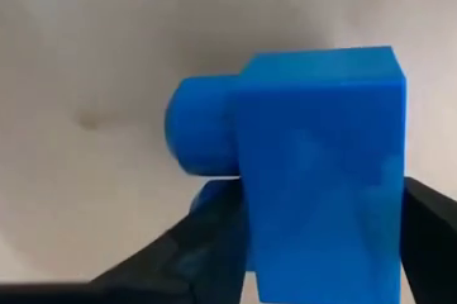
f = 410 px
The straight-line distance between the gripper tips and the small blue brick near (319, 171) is 0.8 inches.
